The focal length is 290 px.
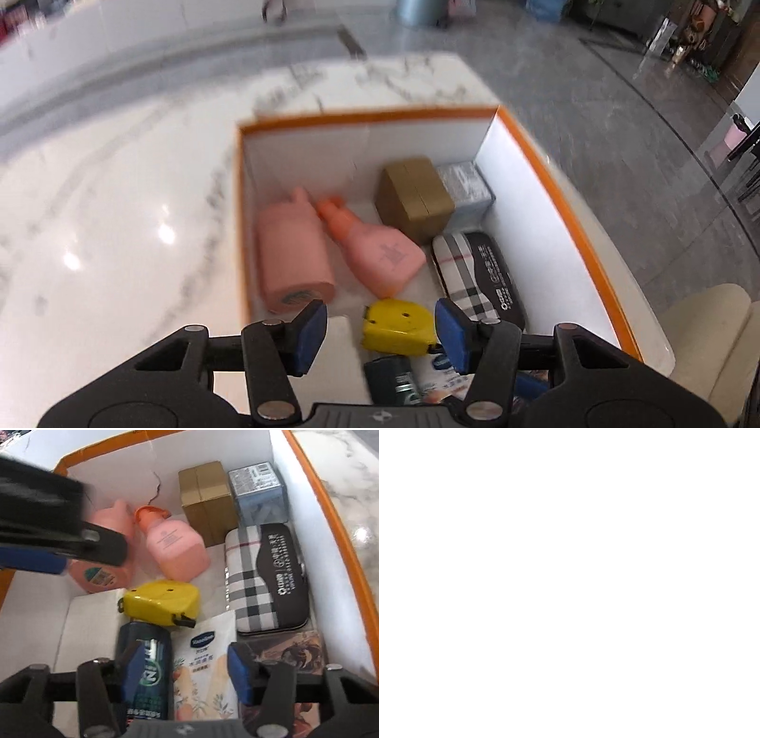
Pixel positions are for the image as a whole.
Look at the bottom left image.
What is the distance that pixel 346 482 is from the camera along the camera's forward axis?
0.917 feet

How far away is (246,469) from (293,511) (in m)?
0.061

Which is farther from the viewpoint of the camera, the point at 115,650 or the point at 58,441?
the point at 58,441

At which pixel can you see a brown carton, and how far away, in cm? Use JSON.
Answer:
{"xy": [206, 499], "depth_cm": 22.9}

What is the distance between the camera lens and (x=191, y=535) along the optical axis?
0.777ft

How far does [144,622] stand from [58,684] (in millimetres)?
142

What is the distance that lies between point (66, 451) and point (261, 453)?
1654 mm

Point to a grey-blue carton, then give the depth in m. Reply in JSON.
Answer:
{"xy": [257, 493], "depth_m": 0.229}

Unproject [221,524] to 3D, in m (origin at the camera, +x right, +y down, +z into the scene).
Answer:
(0.028, -0.051, 0.247)

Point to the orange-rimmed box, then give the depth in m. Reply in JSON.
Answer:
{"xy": [341, 534], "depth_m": 0.107}

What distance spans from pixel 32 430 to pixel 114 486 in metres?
1.619

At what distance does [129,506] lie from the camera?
0.287m

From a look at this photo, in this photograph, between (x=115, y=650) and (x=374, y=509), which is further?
(x=374, y=509)

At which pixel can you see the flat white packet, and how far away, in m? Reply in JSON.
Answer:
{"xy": [92, 624], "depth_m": 0.228}

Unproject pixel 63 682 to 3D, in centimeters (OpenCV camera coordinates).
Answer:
(-3.8, 3.0, 8.1)

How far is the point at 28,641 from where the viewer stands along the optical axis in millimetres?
198

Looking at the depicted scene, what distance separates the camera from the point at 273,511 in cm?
24.1

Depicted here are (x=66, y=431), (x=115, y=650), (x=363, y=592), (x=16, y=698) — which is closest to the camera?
(x=16, y=698)

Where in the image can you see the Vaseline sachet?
(206, 668)

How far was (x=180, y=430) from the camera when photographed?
228mm

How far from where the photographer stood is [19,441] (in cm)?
141.1

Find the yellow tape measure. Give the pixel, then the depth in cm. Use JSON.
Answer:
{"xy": [161, 603], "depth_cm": 21.5}

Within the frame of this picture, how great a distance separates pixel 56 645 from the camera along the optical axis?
0.228 m
